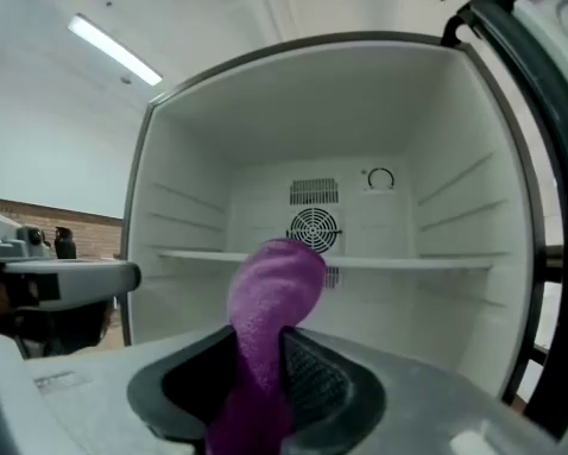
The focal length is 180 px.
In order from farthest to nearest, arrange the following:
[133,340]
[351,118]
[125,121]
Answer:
1. [125,121]
2. [351,118]
3. [133,340]

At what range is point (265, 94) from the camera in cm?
18.7

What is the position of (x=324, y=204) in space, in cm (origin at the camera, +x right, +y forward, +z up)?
(7.5, 32.6, 4.1)

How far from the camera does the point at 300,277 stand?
115mm

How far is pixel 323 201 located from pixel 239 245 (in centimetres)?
18.6

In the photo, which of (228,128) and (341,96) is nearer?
(341,96)

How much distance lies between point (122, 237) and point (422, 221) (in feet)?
1.380

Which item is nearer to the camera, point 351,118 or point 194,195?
point 351,118

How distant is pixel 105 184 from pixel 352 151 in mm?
3449

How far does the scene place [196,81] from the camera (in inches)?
6.76

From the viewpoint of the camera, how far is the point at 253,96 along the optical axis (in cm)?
18.9

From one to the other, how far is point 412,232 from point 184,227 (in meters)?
0.369

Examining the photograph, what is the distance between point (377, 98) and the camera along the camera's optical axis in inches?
7.21

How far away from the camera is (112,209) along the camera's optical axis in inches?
84.99

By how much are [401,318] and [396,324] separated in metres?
0.013

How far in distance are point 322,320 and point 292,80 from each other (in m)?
0.356

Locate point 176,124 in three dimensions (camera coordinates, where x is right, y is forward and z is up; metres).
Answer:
(-0.151, 0.212, 0.153)

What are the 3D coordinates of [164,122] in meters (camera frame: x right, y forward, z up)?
(-0.164, 0.201, 0.151)

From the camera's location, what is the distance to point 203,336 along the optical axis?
7.9cm

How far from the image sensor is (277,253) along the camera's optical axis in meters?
0.116

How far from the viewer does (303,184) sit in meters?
0.343

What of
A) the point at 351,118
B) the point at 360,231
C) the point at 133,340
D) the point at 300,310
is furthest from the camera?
the point at 360,231

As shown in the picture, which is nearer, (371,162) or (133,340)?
(133,340)
